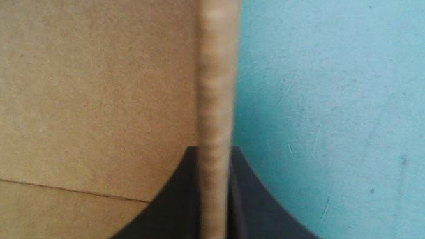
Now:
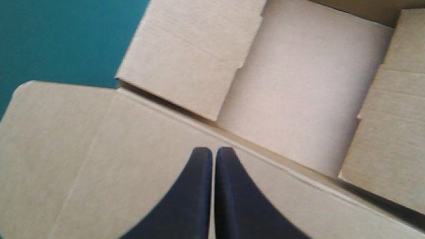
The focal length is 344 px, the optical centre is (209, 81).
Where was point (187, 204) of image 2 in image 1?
on the gripper
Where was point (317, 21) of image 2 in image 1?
out of view
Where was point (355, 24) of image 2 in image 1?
out of view
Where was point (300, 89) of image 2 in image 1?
out of view
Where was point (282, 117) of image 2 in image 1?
out of view
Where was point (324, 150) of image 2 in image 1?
out of view
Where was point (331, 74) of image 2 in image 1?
out of view
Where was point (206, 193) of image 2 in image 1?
on the gripper
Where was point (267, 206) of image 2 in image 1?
on the gripper
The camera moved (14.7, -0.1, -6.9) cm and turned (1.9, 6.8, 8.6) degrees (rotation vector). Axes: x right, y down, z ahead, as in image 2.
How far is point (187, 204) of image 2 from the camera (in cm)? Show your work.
Match in image 1: it moves with the camera, so can't triangulate
Depth: about 8.2 cm
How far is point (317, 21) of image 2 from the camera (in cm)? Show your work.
Match in image 1: out of view, so can't triangulate
Depth: about 39.3 cm
